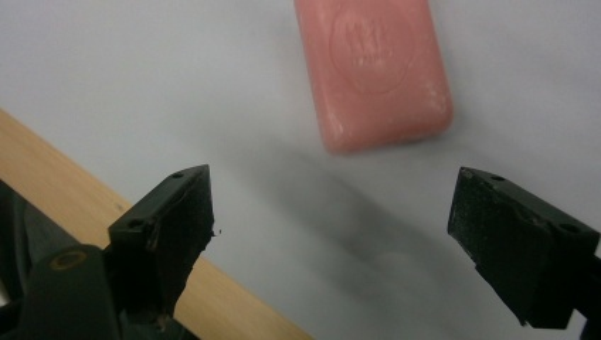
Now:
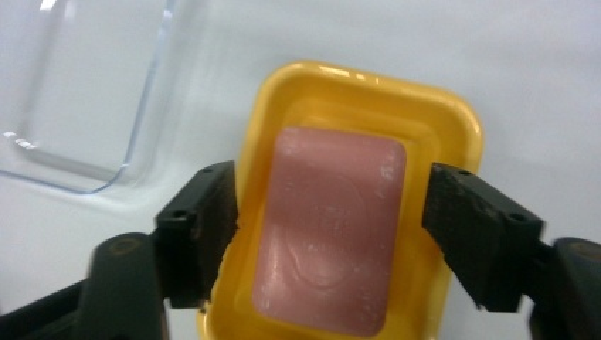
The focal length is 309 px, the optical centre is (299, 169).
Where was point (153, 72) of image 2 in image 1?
out of view
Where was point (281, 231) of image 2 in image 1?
moved
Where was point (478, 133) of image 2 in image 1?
out of view
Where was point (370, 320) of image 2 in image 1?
moved
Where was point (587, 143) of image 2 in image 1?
out of view
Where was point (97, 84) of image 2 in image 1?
out of view
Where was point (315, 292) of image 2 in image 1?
moved
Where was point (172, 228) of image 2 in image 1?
on the gripper
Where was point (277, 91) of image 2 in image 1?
out of view
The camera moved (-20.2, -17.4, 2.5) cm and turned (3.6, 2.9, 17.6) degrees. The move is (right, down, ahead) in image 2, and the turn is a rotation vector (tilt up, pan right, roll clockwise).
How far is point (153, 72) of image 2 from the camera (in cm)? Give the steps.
Match in image 1: out of view, so can't triangulate
Depth by eye ≈ 17.2 cm
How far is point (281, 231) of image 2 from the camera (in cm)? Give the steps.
Match in image 1: it moved, so can't triangulate
Depth by eye ≈ 11.8 cm
